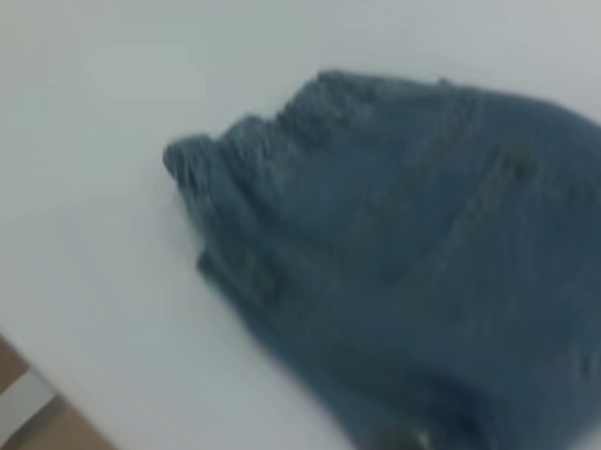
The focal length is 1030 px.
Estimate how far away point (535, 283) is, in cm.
54.5
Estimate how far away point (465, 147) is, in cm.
58.8
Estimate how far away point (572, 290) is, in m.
0.54
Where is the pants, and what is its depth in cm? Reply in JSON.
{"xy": [491, 263], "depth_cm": 55.3}
